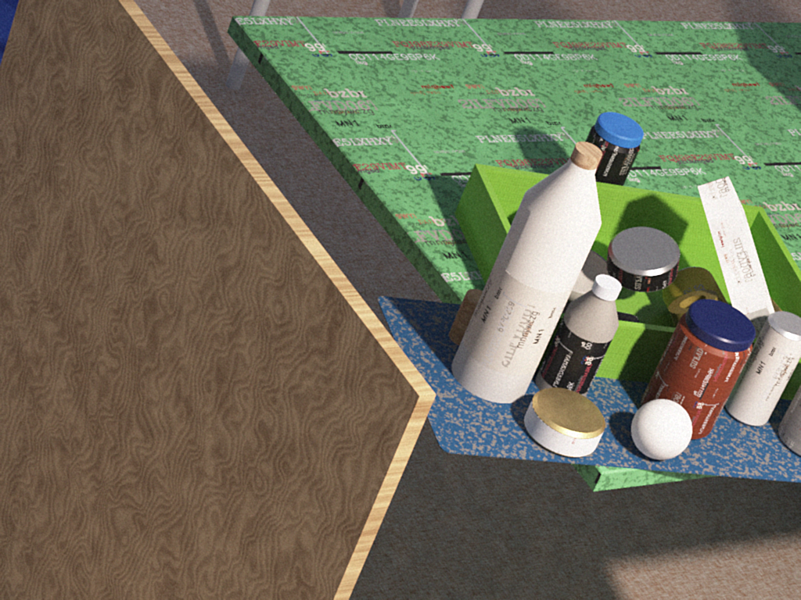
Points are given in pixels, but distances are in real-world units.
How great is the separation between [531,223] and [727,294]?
1.786 ft

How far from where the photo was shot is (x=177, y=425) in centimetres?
292.9

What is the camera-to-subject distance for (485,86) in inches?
135.50

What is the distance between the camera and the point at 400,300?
2945mm

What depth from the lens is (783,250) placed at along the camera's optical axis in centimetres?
318.1

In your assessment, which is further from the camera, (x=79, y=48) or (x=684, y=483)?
(x=684, y=483)

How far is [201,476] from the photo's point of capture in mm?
2893

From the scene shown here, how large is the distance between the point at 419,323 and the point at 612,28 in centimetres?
94.5

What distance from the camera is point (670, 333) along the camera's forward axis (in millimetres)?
2938

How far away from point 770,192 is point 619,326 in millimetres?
632

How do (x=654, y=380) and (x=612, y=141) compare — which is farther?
(x=612, y=141)

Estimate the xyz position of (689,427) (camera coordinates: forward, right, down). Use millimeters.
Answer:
(2828, 316, 140)

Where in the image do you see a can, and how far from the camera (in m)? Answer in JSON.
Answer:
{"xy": [643, 259], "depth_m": 3.040}

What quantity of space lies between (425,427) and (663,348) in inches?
47.20

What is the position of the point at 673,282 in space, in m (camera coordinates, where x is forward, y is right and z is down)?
(3.082, 0.325, -0.021)

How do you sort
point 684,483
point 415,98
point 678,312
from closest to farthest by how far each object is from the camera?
1. point 678,312
2. point 415,98
3. point 684,483

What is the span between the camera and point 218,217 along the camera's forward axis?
9.293 ft

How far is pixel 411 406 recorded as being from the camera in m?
2.552
